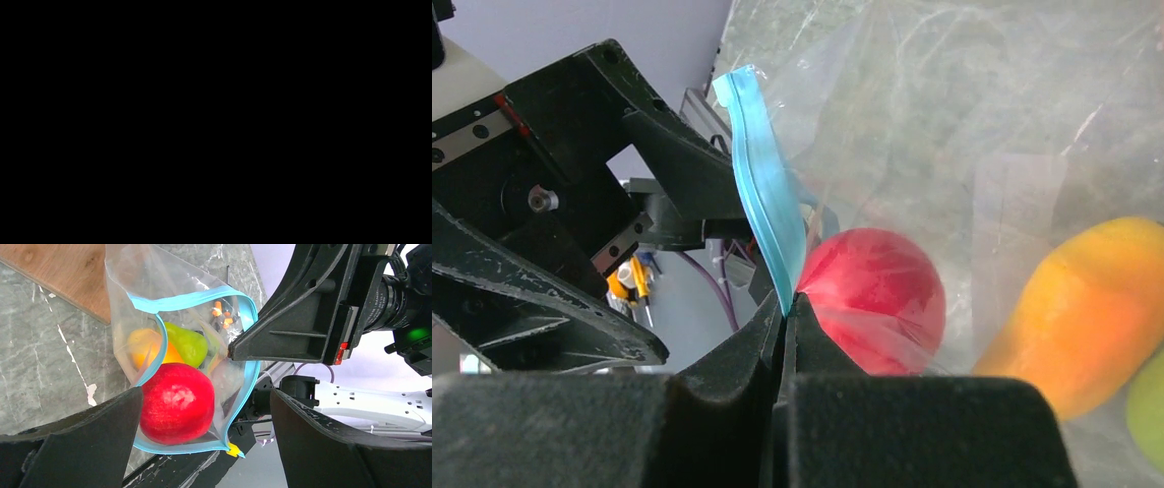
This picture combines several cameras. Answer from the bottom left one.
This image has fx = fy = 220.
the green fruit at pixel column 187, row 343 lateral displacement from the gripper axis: Left 4 cm
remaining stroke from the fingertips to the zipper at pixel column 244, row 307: 6 cm
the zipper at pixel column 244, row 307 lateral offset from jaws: Right 3 cm
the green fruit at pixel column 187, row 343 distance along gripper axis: 16 cm
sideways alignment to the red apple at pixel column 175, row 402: Left 2 cm
